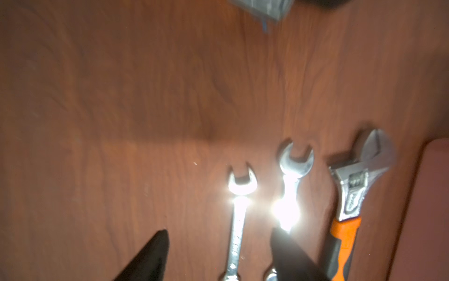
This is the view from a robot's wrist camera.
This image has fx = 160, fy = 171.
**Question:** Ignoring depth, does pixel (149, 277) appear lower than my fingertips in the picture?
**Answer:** Yes

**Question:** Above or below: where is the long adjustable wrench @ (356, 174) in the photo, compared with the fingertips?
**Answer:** Above

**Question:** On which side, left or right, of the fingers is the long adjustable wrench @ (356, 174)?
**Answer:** Right

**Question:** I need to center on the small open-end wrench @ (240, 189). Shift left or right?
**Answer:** Right

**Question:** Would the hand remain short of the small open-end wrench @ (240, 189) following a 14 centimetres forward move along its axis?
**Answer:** No

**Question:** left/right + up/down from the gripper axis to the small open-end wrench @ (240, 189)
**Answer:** Right 2.0 centimetres, down 2.9 centimetres

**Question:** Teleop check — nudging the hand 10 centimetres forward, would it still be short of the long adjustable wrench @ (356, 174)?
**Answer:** No

